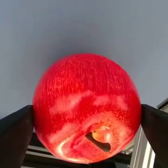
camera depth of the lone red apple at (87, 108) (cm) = 7.9
